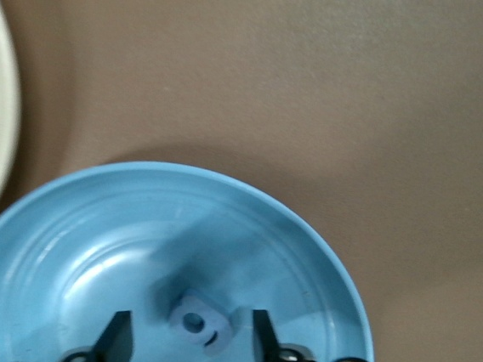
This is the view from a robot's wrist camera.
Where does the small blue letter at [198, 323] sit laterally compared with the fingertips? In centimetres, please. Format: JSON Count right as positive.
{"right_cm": 0.4}
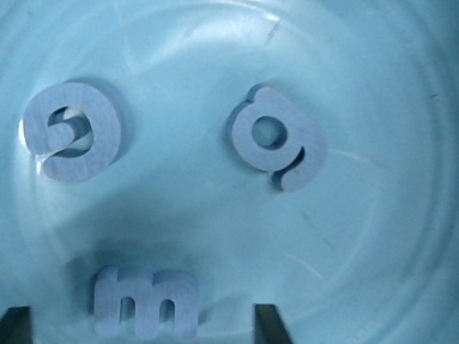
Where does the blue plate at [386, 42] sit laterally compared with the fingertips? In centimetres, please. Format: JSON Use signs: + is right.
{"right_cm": 7.9}
